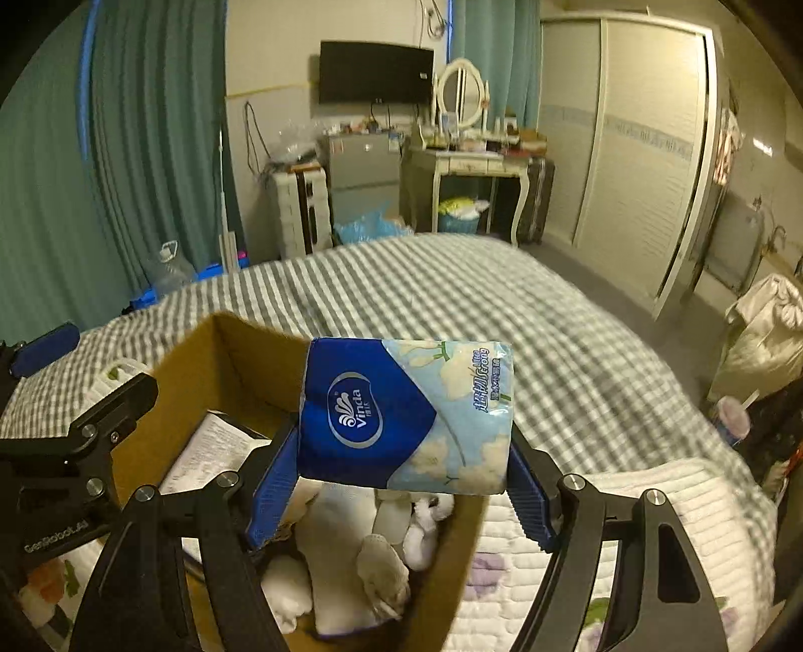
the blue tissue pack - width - 2 inches
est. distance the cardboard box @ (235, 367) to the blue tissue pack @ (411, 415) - 8 inches
